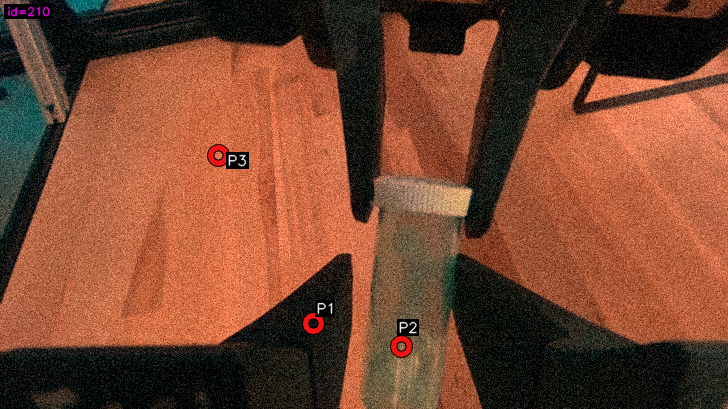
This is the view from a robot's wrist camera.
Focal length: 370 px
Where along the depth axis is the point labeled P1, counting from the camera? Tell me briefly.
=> Roughly 6.5 centimeters from the viewpoint.
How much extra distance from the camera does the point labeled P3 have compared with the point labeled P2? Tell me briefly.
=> The gap is 26.1 centimeters.
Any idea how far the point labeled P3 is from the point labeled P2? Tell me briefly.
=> Around 31.6 centimeters.
